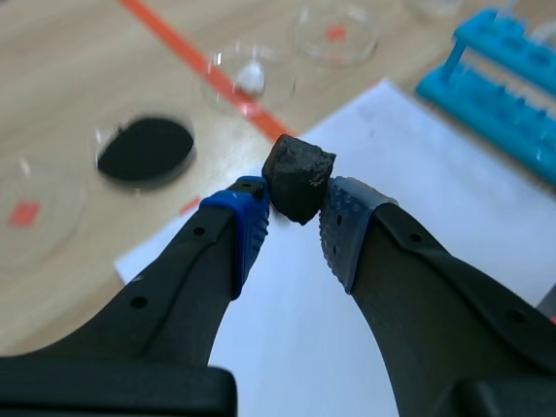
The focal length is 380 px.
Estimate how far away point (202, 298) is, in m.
0.095
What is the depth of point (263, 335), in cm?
24.2
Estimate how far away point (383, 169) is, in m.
0.311
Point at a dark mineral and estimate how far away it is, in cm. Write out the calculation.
Location: (299, 179)
Edge pixels: (263, 167), (326, 192)
Size in the image = √((326 − 263)² + (192 − 167)²) = 68 px
Real size ≈ 2.4 cm
Distance from the camera = focal length × real size ÷ size in the image = 380 × 2.4 ÷ 68 = 13.4 cm
